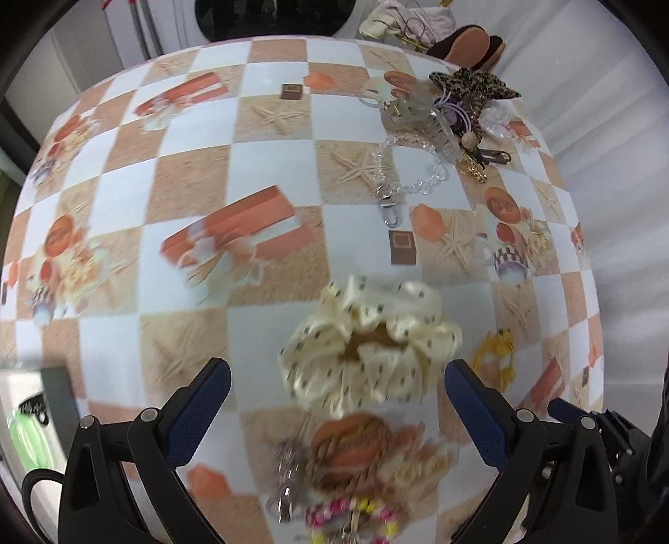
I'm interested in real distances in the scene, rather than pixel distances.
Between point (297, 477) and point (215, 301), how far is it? 128 mm
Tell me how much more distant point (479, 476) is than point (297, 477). 21 mm
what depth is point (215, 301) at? 150 mm
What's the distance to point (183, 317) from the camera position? 144 mm
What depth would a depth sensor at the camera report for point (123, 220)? 145 mm
